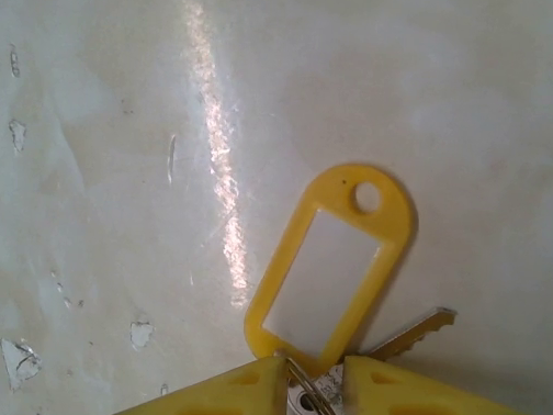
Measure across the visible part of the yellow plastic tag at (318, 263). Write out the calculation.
Real span ≈ 2.2 cm
Edge pixels: (279, 244), (377, 293)
Span in the image = √((377 − 279)² + (293 − 244)²) = 110 px
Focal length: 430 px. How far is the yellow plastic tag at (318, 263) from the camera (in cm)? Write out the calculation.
Distance = focal length × real span ÷ span in the image = 430 × 2.2 ÷ 110 = 8.6 cm
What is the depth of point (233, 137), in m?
0.09
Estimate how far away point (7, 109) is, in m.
0.10
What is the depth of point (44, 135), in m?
0.10
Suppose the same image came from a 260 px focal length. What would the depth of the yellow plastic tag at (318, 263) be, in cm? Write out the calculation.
Distance = focal length × real span ÷ span in the image = 260 × 2.2 ÷ 110 = 5.2 cm
